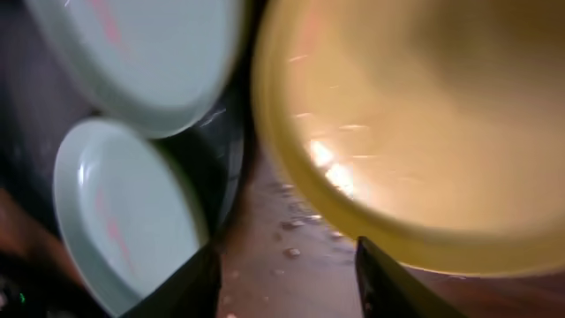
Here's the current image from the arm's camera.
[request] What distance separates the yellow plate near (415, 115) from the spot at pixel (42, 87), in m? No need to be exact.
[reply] Measured point to point, the yellow plate near (415, 115) and the spot at pixel (42, 87) are 0.32 metres apart.
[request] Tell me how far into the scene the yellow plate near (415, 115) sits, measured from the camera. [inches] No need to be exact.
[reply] The depth of the yellow plate near (415, 115) is 6 inches.
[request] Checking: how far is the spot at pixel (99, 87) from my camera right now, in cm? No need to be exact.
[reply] Seen from the camera, the spot at pixel (99, 87) lies at a depth of 23 centimetres.
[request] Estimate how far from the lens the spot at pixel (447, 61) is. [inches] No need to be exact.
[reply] The spot at pixel (447, 61) lies at roughly 5 inches from the camera.
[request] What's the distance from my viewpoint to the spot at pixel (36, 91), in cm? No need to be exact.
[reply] Looking through the camera, the spot at pixel (36, 91) is about 27 centimetres away.
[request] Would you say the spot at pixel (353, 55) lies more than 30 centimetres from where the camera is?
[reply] no
